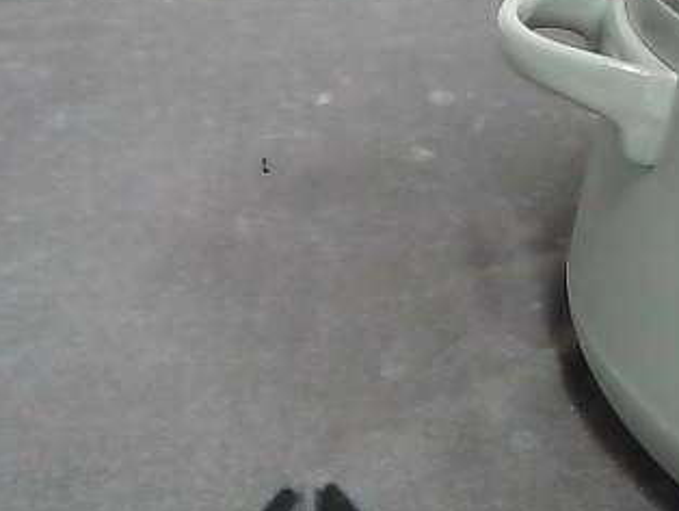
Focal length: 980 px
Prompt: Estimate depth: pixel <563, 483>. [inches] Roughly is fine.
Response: 12 inches

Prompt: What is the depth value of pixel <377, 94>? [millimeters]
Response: 558 millimeters

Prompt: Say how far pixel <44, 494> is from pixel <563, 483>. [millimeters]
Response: 155 millimeters

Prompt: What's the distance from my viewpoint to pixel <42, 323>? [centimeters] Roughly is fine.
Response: 36 centimeters

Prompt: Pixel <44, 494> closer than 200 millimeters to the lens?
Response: nope

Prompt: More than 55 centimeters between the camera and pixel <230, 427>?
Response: nope

